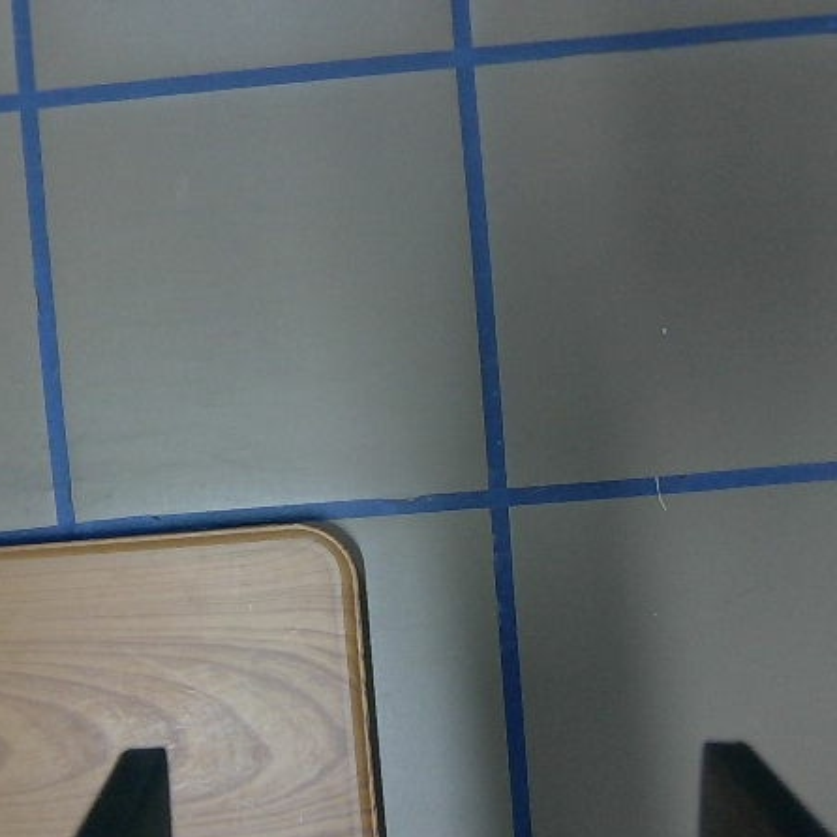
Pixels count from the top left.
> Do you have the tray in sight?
Yes.
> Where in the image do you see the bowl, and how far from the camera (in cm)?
I can't spot any bowl.
